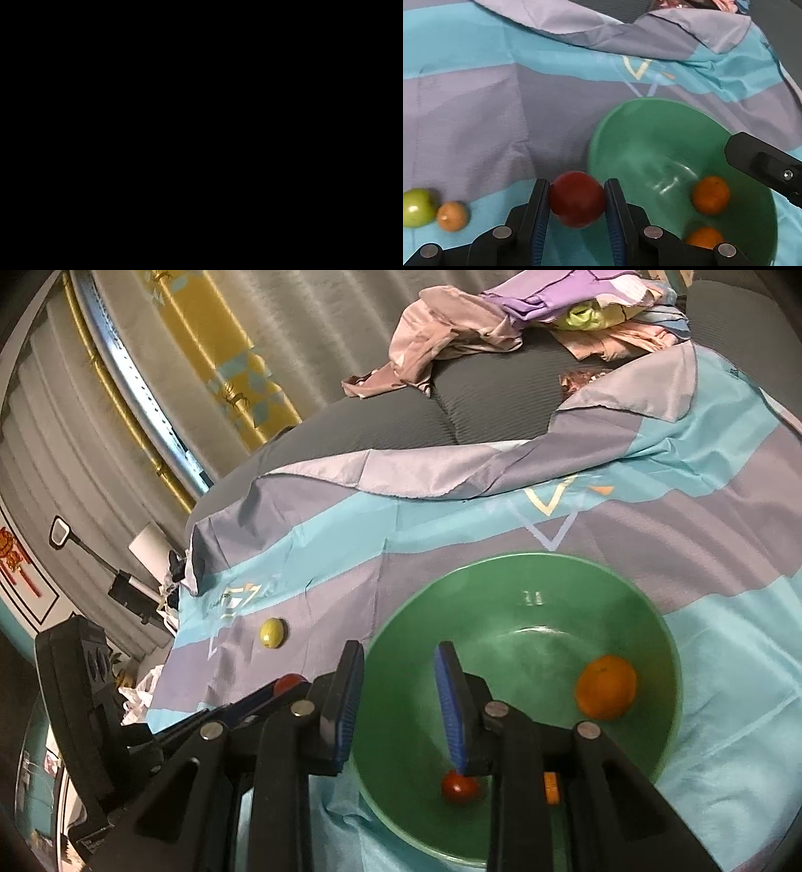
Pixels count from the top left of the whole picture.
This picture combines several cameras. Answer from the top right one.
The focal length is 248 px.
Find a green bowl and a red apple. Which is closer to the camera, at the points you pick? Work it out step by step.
Green bowl: pixel (620, 128), depth ≈ 24.2 cm
Red apple: pixel (576, 199), depth ≈ 11.0 cm
Comparison: 11.0 < 24.2
Closer to the camera: red apple
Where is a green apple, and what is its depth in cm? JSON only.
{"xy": [414, 207], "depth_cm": 16.1}
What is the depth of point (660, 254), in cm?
6.7
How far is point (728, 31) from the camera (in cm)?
50.2
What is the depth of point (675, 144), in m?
0.28
